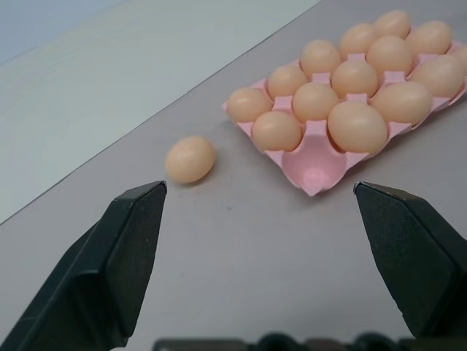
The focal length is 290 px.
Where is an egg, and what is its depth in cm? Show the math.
Pixel: (357, 127)
Opposite edges: (327, 123), (387, 129)
Size in pixels = √((387 - 327)² + (129 - 123)²) = 60 px
Physical size ≈ 4.4 cm
Depth = focal length · physical size / size in pixels = 290 · 4.4 / 60 = 21.3 cm
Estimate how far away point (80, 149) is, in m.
0.32
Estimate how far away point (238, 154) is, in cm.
27.3
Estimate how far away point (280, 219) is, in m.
0.22
